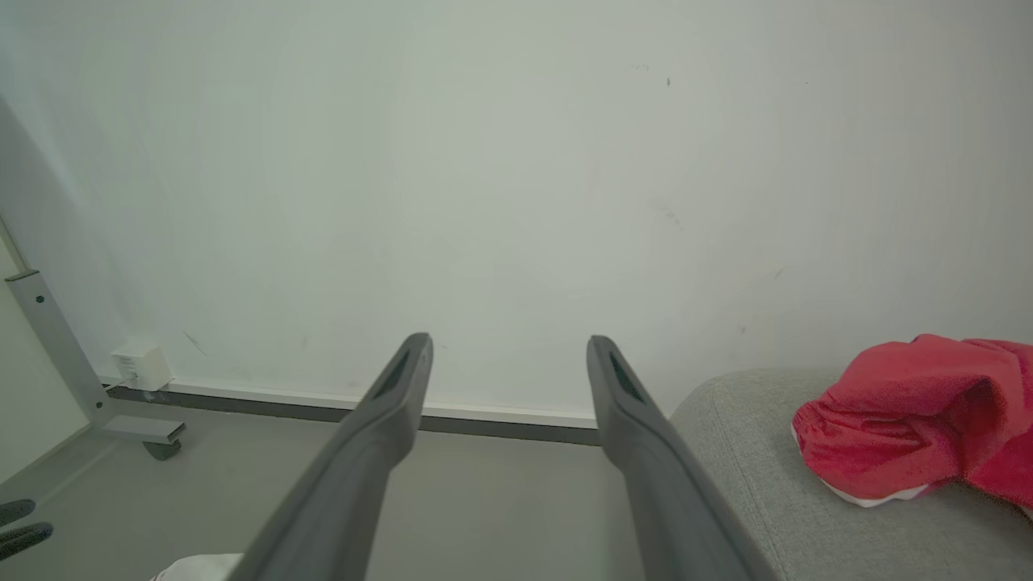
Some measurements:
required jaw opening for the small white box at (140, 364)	9.7 centimetres.
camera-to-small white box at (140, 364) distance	79.1 centimetres.
